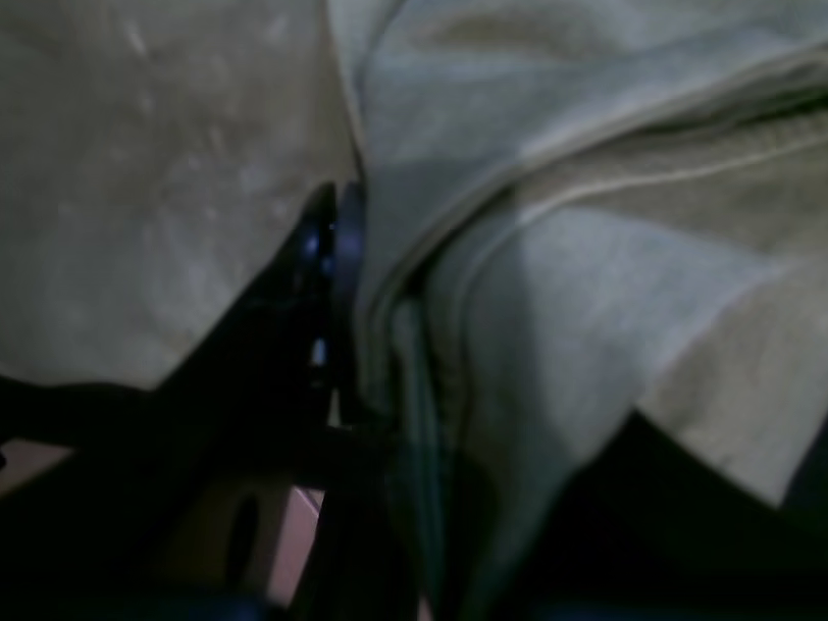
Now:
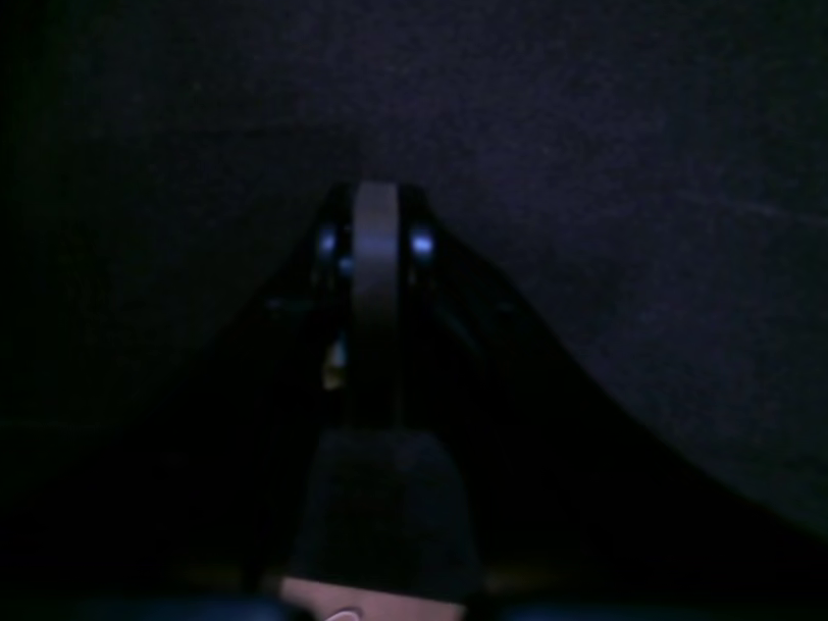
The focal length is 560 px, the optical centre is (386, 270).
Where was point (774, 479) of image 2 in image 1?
out of view
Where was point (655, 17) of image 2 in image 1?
out of view
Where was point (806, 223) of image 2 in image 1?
out of view
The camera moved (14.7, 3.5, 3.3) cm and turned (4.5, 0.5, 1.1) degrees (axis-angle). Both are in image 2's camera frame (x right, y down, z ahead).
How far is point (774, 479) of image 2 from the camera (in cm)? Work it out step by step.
Same point in image 1: out of view, so can't triangulate
Estimated depth: about 13.9 cm
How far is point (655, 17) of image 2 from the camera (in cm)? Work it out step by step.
Same point in image 1: out of view, so can't triangulate
Estimated depth: about 11.9 cm
